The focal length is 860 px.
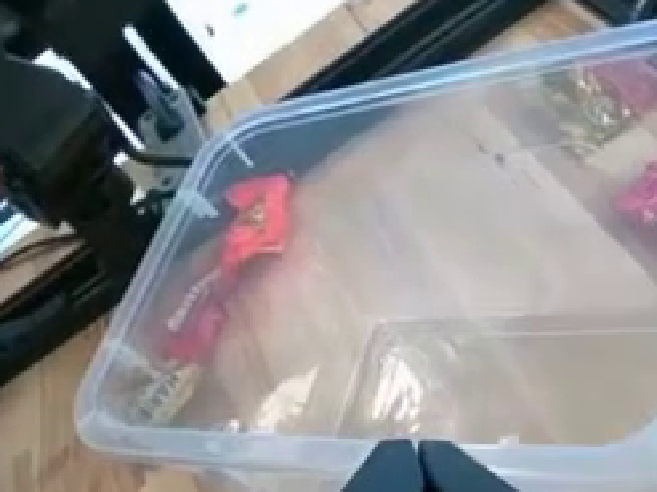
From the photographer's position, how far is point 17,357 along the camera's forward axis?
0.67 m

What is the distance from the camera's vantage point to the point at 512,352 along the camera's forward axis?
1.481 feet

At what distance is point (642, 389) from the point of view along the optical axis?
399 millimetres

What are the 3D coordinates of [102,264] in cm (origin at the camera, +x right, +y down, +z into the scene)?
(-16.9, 1.5, 65.2)

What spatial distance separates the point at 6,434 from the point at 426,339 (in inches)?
13.33

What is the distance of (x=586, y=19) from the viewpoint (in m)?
0.60

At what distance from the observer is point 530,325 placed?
457 millimetres

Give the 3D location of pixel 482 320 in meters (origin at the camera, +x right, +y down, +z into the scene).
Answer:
(0.085, 0.042, 0.475)

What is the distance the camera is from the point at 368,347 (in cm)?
50.3

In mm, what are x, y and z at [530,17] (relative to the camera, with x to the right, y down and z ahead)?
(144, -161, 631)

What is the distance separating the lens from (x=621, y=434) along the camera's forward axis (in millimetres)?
388

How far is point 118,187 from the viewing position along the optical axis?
63.2 centimetres

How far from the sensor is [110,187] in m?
0.63

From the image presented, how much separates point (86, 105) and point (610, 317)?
0.37 m
